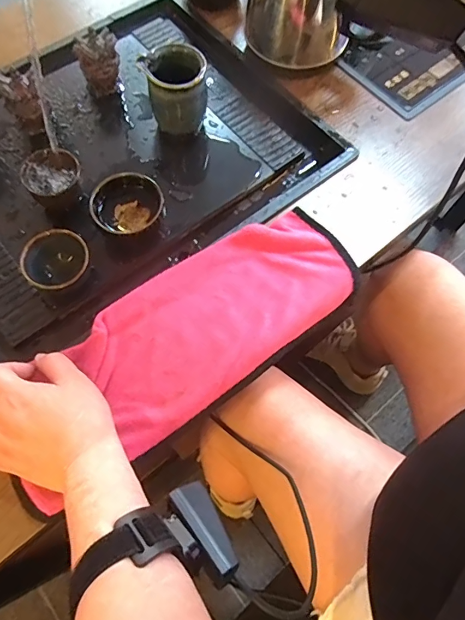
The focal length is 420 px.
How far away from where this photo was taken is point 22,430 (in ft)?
1.086

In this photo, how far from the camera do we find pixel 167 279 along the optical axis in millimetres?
428

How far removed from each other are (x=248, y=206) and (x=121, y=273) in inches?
6.62

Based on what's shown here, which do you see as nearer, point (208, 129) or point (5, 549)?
point (5, 549)

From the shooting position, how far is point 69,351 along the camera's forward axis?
0.392 m

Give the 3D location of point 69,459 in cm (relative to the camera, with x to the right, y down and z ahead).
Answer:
(-12.4, 11.4, 32.2)

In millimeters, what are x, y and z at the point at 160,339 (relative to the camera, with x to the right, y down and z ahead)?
(-70, 28, 411)

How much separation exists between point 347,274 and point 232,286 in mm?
121

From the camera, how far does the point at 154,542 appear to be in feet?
0.867

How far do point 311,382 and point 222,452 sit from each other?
0.451 metres

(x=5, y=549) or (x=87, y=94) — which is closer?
(x=5, y=549)

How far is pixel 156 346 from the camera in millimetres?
408

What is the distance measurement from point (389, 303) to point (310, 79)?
0.305m

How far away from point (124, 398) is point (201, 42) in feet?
1.610

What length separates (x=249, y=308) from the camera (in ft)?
1.390

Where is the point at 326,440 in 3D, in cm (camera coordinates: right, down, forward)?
(9.9, 13.8, 44.7)

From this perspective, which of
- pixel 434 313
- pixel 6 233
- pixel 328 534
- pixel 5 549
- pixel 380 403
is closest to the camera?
pixel 5 549

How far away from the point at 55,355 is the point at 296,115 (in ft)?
1.295

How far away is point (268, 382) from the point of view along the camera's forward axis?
1.569 feet

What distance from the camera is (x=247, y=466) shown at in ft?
1.556

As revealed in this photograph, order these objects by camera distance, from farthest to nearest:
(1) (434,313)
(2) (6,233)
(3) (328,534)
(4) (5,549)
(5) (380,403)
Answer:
(5) (380,403)
(1) (434,313)
(2) (6,233)
(3) (328,534)
(4) (5,549)

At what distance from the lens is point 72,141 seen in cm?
50.6

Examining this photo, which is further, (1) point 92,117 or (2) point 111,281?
(1) point 92,117
